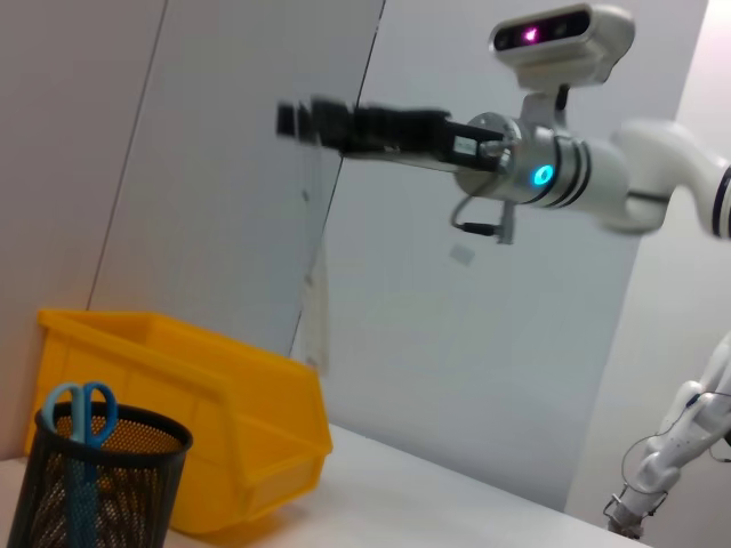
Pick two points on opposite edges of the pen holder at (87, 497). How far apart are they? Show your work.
Physical size ~ 7.7 cm
Opposite edges: (26, 467), (174, 499)
Apparent size = sqrt((174 - 26)**2 + (499 - 467)**2) = 151 px
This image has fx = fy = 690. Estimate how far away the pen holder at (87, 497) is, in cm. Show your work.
Depth = focal length * physical size / apparent size = 690 * 7.7 / 151 = 35.2 cm
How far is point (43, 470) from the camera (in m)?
0.343
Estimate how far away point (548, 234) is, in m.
0.873
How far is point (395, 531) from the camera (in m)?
0.622
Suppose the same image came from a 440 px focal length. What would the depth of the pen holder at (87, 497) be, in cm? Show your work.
Depth = focal length * physical size / apparent size = 440 * 7.7 / 151 = 22.4 cm
